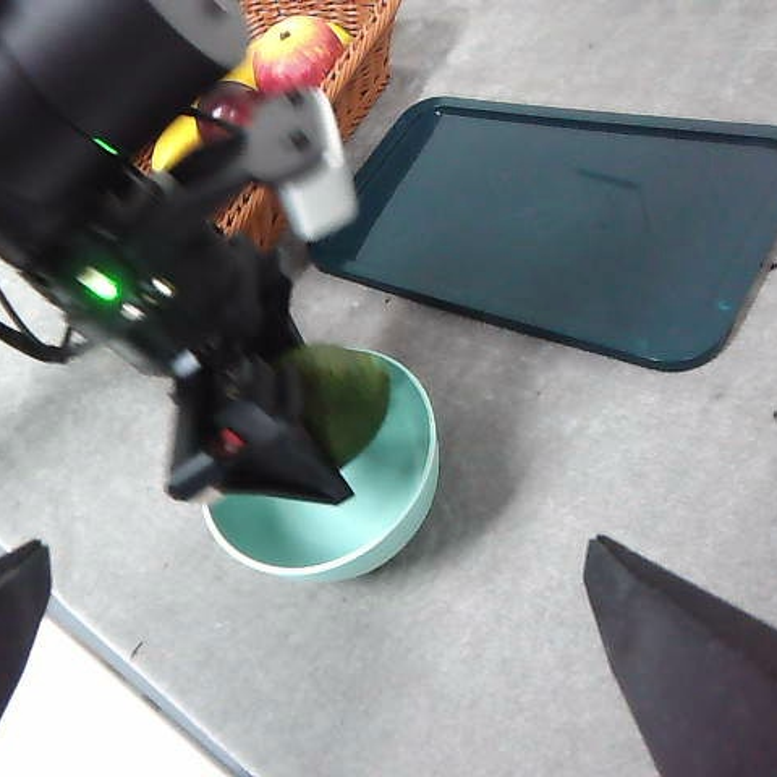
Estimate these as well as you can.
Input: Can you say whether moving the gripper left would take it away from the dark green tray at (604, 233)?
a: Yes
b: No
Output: a
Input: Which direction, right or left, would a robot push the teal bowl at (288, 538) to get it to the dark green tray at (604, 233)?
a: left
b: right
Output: b
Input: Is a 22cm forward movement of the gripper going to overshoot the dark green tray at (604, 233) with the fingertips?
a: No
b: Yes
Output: a
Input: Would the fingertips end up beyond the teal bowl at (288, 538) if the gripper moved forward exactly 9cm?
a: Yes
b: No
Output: b
